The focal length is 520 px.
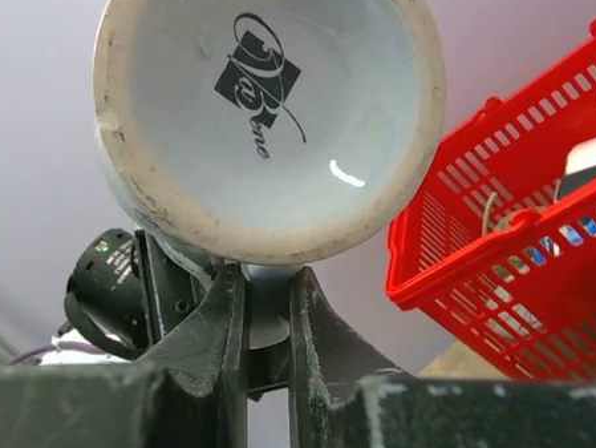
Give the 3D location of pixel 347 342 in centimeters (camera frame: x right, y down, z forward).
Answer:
(0.8, 2.1, 9.2)

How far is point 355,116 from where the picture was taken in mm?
99

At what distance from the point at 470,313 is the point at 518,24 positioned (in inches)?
17.58

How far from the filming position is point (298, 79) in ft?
0.319

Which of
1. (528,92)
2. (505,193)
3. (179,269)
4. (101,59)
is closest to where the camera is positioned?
(101,59)

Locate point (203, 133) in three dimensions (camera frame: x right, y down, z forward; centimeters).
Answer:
(-1.7, -1.6, 9.4)

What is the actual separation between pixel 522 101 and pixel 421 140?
64.5 centimetres

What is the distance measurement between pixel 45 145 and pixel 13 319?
26.9 cm

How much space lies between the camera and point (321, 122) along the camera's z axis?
99 millimetres

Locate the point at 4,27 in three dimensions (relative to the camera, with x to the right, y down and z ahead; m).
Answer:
(-0.397, -0.266, 0.679)

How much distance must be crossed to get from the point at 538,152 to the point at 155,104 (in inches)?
27.29

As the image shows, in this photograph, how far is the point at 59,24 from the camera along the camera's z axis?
0.684 metres

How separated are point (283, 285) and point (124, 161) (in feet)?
0.178

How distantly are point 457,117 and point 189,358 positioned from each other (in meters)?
0.729

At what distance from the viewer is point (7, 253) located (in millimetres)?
743

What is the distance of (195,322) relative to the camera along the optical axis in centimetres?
10.0

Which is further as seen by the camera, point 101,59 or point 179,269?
point 179,269

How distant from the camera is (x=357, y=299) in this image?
2.602ft

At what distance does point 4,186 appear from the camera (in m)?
0.723

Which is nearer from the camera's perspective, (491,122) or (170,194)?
(170,194)

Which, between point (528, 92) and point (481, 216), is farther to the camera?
point (481, 216)

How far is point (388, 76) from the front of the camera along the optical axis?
0.097 meters

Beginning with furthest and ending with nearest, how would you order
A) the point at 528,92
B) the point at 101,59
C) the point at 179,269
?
the point at 528,92
the point at 179,269
the point at 101,59
